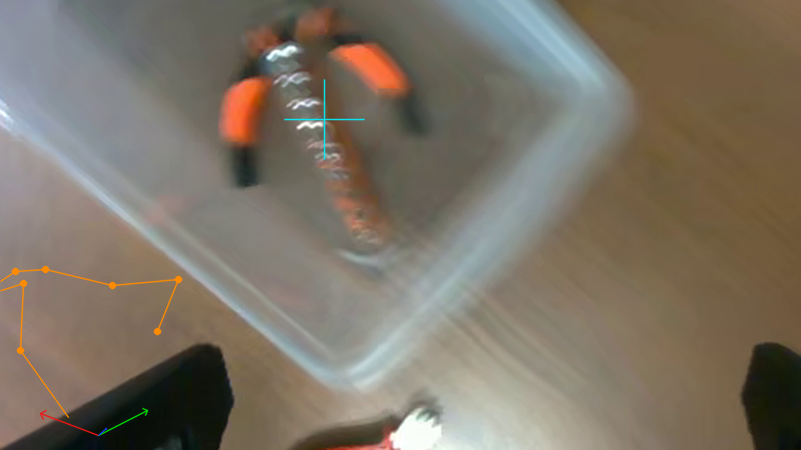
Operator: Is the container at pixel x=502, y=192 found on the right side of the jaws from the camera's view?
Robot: Yep.
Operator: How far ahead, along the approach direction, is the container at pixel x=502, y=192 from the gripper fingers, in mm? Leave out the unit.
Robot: 229
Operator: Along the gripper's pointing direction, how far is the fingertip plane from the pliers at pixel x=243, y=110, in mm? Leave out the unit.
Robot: 231
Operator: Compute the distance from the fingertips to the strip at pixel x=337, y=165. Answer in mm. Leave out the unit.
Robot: 253
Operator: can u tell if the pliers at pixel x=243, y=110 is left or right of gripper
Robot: left
